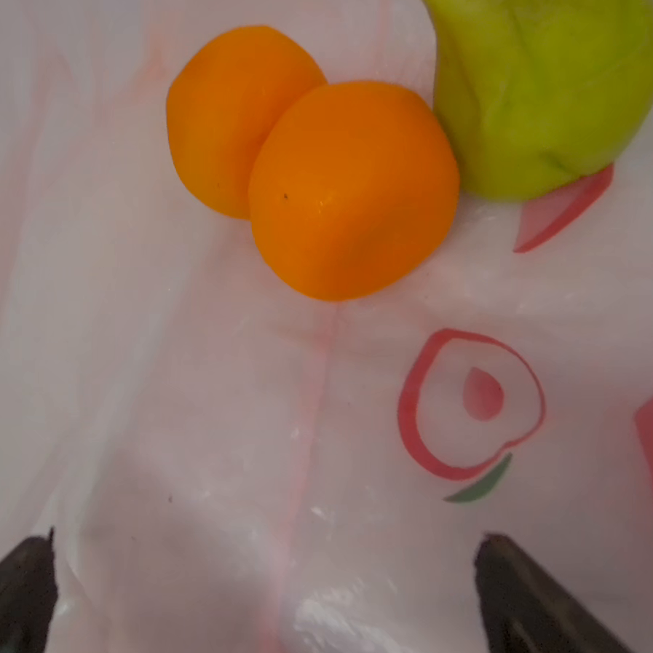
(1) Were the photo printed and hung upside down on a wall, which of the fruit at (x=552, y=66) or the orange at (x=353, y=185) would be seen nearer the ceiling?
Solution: The orange.
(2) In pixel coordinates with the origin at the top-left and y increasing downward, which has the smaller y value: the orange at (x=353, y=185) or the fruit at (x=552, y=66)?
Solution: The fruit.
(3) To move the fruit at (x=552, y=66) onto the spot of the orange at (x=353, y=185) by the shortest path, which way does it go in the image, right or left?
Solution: Left.
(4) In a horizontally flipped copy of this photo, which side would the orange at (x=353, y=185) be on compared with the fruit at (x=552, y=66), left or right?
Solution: Right.
